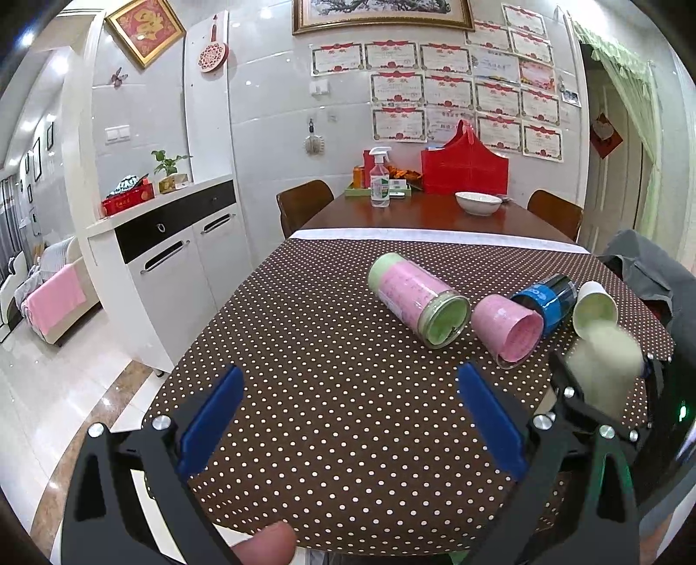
The camera's distance to the white cabinet at (173, 252) is greater than its distance to the pink cup at (509, 332) by 79 cm.
The pink-and-green jar at (417, 299) is at a depth of 29 cm.
The distance from the camera to the blue-and-black cup at (545, 298) is 25 cm.
Comparing the surface at (372, 190) with the brown dotted tablecloth at (330, 347), the nearer to the camera is the brown dotted tablecloth at (330, 347).
Looking through the camera, the surface at (266, 471) is about 17 cm away.
The distance from the camera to the surface at (523, 367) is 25 cm.
In this image, the depth of the surface at (429, 308) is roughly 27 cm.
